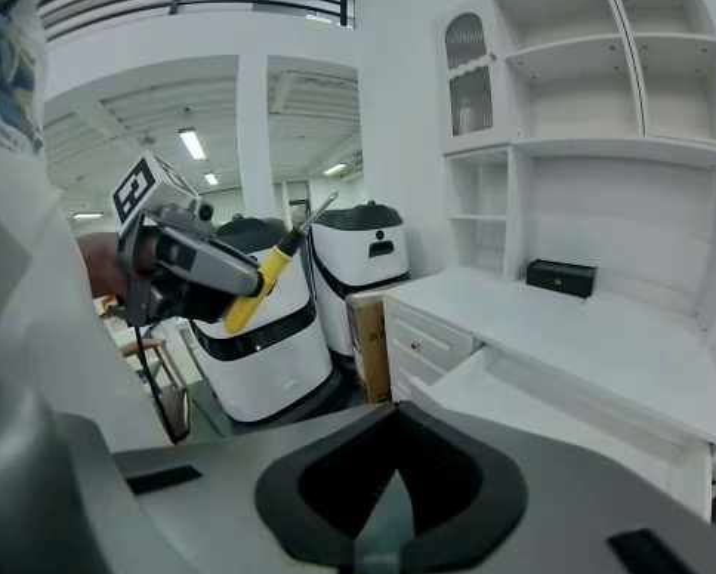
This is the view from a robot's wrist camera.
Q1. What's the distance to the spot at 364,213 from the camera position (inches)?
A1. 44.1in

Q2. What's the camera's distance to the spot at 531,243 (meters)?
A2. 0.740m

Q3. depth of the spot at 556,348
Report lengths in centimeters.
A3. 34.8cm

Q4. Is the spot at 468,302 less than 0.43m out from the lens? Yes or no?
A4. no

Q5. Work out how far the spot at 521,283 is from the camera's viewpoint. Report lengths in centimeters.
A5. 69.3cm

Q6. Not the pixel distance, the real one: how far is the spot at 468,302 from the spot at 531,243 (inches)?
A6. 17.9in

